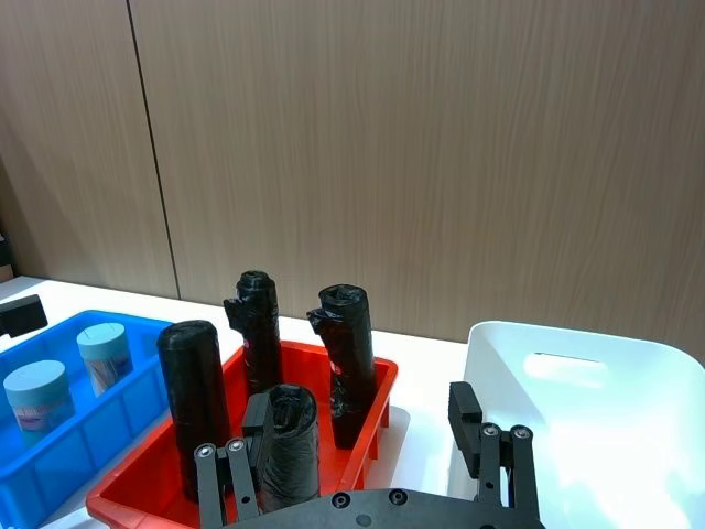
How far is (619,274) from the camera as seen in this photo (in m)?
0.530

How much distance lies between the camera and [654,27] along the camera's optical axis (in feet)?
1.431

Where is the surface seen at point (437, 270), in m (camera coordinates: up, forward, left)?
(-0.008, 0.600, -0.121)

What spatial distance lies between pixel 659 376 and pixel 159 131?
702 mm

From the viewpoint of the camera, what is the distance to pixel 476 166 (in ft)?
1.760

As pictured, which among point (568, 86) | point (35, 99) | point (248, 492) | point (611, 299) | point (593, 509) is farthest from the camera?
point (35, 99)

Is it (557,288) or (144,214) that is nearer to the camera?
(557,288)

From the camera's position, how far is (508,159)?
1.713ft

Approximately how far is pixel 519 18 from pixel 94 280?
80.5 centimetres

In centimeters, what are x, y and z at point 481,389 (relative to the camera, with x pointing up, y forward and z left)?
(-13.1, 45.6, -13.9)

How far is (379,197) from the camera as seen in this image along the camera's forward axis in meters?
0.589

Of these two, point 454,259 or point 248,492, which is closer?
point 248,492

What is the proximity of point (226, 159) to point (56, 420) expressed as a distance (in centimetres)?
39.2

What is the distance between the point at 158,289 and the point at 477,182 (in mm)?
570

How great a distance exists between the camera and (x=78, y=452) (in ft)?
1.250

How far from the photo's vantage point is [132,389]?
17.06 inches

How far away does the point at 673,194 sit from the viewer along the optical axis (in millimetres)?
483

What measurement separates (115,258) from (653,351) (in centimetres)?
80.3

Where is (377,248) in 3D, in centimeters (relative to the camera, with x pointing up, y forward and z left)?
(2.3, 61.6, -3.8)

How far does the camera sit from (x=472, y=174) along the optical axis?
54.2 cm

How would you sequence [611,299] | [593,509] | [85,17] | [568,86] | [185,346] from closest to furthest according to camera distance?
1. [185,346]
2. [593,509]
3. [568,86]
4. [611,299]
5. [85,17]

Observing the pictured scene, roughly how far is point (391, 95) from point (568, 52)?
0.655 feet
